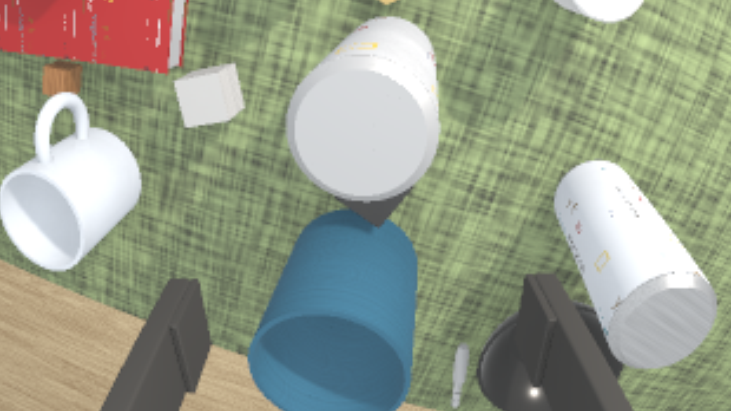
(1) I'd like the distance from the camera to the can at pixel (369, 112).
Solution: 17.2 cm
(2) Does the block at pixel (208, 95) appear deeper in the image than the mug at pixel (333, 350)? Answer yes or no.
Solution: No
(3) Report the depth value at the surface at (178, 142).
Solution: 33.4 cm
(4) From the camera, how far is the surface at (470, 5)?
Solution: 27.6 cm
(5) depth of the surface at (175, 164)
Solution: 34.1 cm
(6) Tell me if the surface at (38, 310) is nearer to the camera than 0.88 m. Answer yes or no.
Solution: No
